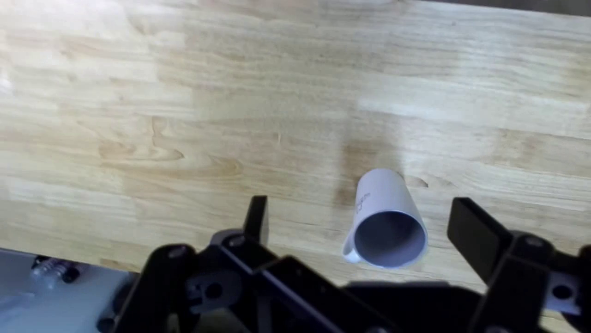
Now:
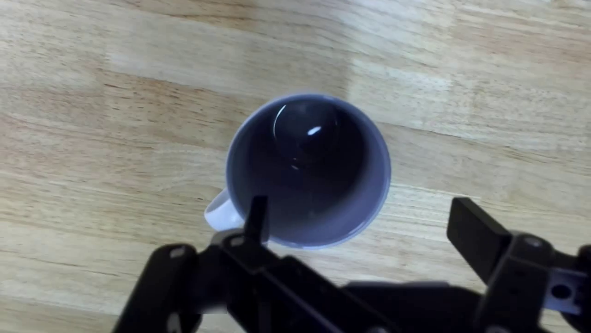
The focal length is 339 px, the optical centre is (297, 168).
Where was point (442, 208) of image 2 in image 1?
[574, 187]
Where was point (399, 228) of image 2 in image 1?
[539, 201]
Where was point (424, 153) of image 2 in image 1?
[564, 151]
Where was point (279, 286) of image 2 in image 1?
on the gripper
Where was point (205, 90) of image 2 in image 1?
[416, 118]
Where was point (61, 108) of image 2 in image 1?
[322, 132]
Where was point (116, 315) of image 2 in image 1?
[335, 256]
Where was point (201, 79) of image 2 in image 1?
[414, 111]
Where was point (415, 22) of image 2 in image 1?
[567, 69]
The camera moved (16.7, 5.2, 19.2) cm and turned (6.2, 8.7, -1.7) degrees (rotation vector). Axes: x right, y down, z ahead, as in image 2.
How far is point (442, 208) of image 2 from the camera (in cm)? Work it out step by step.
Match in image 1: (574, 187)
Lens distortion: small
Corrected for the turn = (574, 187) rotated by (-6.2, -8.7, 1.7) degrees = (499, 227)
Parallax in x = 499 - 442 = 57 px
Pixels from centre = 499 - 297 = 202 px
Depth = (focal length × move right - pixels from centre × move ahead) / parallax = (339 × 16.7 - 202 × 19.2) / 57 = (5661.3 - 3878.4) / 57 = 1782.9 / 57 = 31.3 cm
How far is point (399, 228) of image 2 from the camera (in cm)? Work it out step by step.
Match in image 1: (539, 201)
Lens distortion: small
Corrected for the turn = (539, 201) rotated by (-6.2, -8.7, 1.7) degrees = (470, 240)
Parallax in x = 470 - 399 = 71 px
Pixels from centre = 470 - 297 = 173 px
Depth = (focal length × move right - pixels from centre × move ahead) / parallax = (339 × 16.7 - 173 × 19.2) / 71 = (5661.3 - 3321.6) / 71 = 2339.7 / 71 = 33.0 cm
